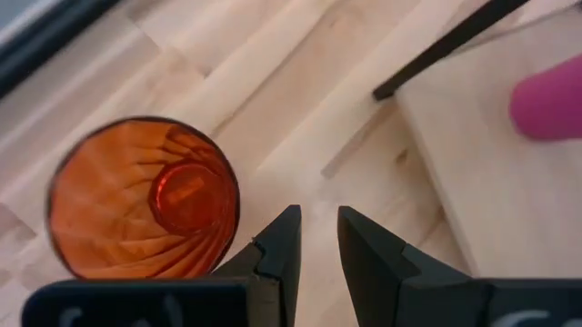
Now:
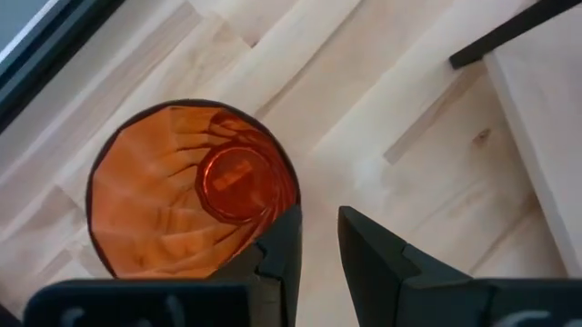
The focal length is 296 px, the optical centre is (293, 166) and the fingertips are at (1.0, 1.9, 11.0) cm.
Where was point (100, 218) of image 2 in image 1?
[59, 221]
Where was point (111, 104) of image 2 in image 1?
[67, 123]
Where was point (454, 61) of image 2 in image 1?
[376, 93]
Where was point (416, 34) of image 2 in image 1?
[347, 70]
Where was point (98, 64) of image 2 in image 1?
[56, 86]
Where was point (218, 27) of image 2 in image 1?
[175, 58]
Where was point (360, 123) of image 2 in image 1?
[301, 144]
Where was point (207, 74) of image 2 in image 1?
[163, 100]
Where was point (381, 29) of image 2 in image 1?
[318, 65]
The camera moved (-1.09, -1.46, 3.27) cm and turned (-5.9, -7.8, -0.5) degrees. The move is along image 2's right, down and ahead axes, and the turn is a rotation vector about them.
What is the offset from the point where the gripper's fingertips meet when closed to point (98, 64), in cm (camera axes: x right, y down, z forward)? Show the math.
In image 1: (56, 86)
Lens distortion: small, but the shift is too small to rely on once the turn is undone
Depth ≈ 25.7 cm
Right of the camera ≈ -17.2 cm
Down from the camera ≈ -9.0 cm
Offset = (right, down, depth) − fingertips = (-17.2, -9.0, 25.7) − (1.0, 1.9, 11.0) = (-18.2, -10.9, 14.7) cm
Would closing now pinch that exact spot? no
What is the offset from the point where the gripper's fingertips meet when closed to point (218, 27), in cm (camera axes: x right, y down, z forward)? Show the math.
In image 1: (175, 58)
Lens distortion: small
With the camera's turn undone = (175, 58) rotated by (5.9, 7.8, 0.5) degrees = (217, 27)
Parallax in x = 217 − 218 = -1 px, too small to triangulate
Depth ≈ 26.1 cm
Right of the camera ≈ -6.7 cm
Down from the camera ≈ -12.4 cm
Offset = (right, down, depth) − fingertips = (-6.7, -12.4, 26.1) − (1.0, 1.9, 11.0) = (-7.7, -14.3, 15.1) cm
Would closing now pinch that exact spot? no
